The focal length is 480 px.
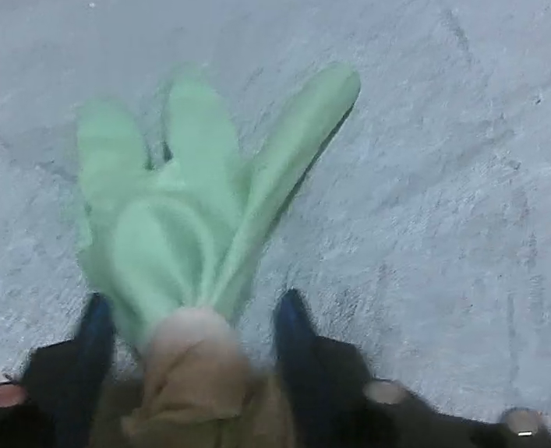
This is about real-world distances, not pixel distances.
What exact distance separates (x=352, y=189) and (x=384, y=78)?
6.0 centimetres

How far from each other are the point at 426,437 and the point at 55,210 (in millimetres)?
140

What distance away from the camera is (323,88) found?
159mm

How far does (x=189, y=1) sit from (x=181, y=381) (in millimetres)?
210

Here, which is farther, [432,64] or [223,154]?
[432,64]

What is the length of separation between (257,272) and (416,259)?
4.7 cm

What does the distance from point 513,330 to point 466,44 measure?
0.13 metres

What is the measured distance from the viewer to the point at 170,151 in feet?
0.46

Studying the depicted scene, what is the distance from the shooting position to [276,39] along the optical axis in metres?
0.21

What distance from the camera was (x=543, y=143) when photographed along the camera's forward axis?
160 mm

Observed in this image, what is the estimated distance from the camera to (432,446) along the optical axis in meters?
0.07

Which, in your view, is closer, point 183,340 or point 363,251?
point 183,340

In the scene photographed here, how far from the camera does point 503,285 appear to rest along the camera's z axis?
130mm

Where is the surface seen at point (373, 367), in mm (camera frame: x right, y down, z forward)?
(26, 37, 120)

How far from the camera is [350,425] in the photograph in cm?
7.6

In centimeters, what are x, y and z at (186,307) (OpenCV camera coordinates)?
(-2.0, 1.9, 10.6)

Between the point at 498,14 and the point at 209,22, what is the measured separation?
0.15 m

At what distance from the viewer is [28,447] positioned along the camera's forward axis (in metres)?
0.07

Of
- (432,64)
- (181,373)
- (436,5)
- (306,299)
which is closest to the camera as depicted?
(181,373)

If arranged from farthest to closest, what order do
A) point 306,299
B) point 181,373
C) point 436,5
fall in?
point 436,5
point 306,299
point 181,373

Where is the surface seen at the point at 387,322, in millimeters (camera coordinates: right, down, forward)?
(31, 27, 127)

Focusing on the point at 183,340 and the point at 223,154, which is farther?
the point at 223,154

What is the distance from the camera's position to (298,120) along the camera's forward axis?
0.493 feet
